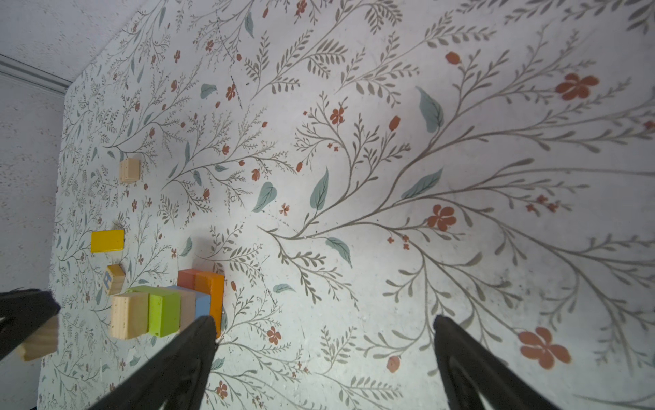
compared to the green block at (162, 298), is the plain wood cube at (130, 165) closer to or farther from the camera?
Answer:
farther
To drag the blue block at (203, 298) across to the plain wood cube at (130, 165), does it go up or down in the image?
Answer:
up
The printed cube at (114, 275) is the target. Does the blue block at (203, 298) need to go farther from the camera or closer to it to reach it? Answer with one word.
Answer:
farther
OK, so which way does the green block at (162, 298) need to be slid to line up with the gripper, left or right in this view?
Answer:
right
Which way, up or down in the image, would the plain wood cube at (130, 165) have to slide to end up at the green block at (162, 298)?
Answer:
down
